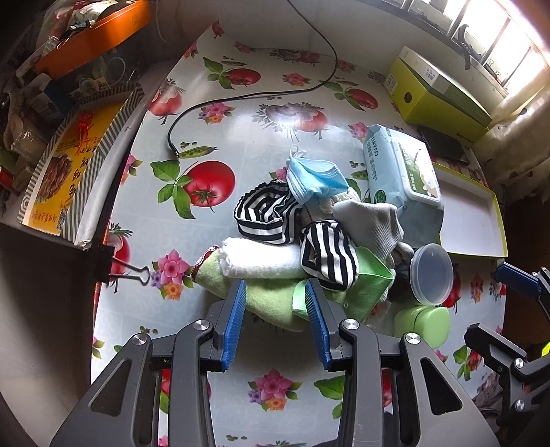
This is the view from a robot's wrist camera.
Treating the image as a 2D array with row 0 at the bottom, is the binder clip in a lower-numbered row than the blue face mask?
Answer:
yes
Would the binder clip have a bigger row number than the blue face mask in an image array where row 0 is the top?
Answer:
yes
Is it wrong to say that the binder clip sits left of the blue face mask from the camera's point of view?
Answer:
no
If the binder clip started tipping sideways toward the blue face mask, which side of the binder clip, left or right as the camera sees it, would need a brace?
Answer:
right
